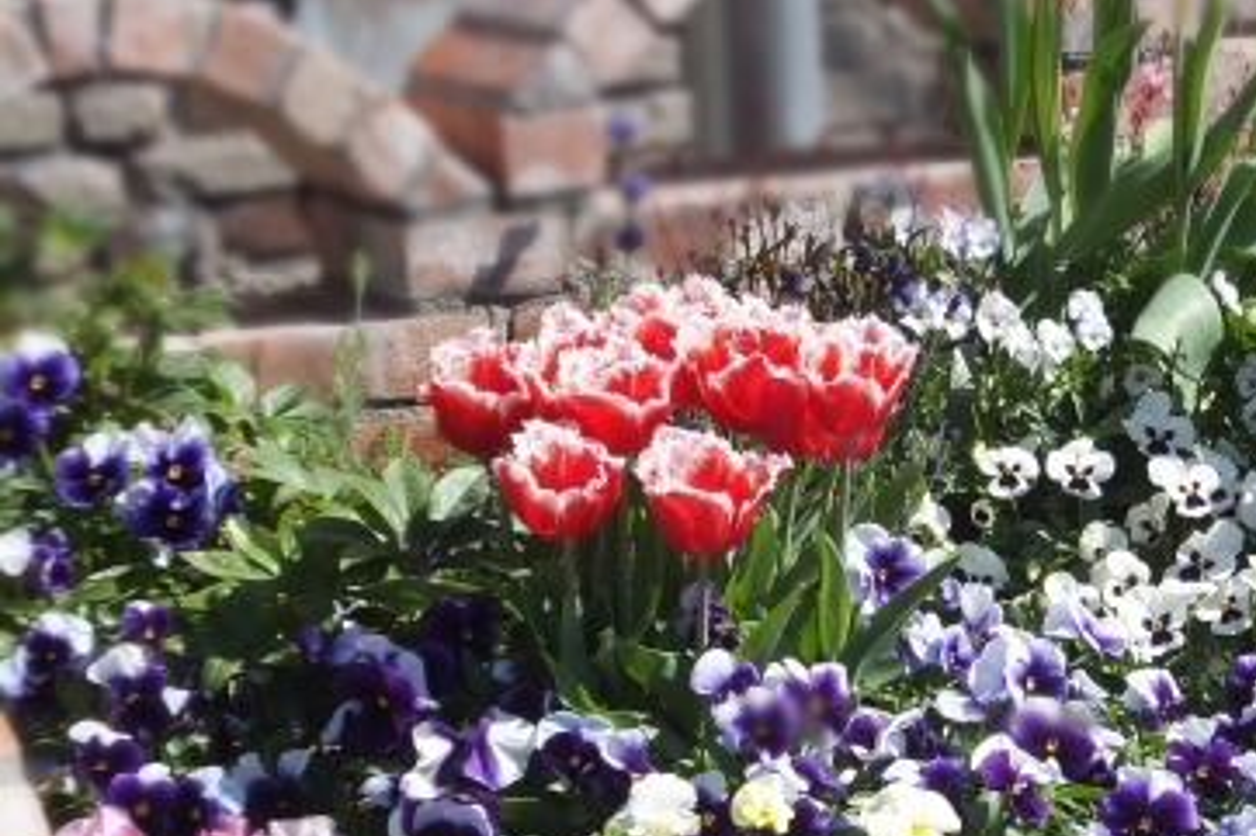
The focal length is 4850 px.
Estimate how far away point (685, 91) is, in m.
2.078
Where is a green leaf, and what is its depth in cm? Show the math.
Position in the image: (1184, 331)
Opposite edges: (1177, 275), (1188, 404)
Span in the image = √((1188 − 1177)² + (404 − 275)²) = 129 px
True span ≈ 8.2 cm
Distance from the camera = focal length × true span ÷ span in the image = 4850 × 8.2 ÷ 129 = 308.3 cm
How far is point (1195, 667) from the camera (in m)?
2.914
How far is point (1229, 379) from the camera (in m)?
3.133
